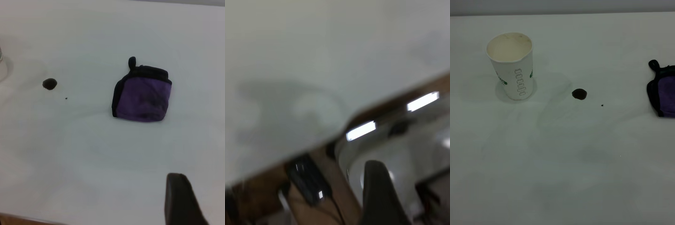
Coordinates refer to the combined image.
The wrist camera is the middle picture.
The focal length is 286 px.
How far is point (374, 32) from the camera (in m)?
0.473
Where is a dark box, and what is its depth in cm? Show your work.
Position in the image: (308, 180)
Opposite edges: (298, 189), (321, 173)
Size in pixels = √((321 - 298)² + (189 - 173)²) = 28 px
True size ≈ 12.8 cm
Depth = focal length · true size / size in pixels = 286 · 12.8 / 28 = 130.7 cm
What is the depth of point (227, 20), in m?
0.446
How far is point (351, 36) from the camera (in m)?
0.469
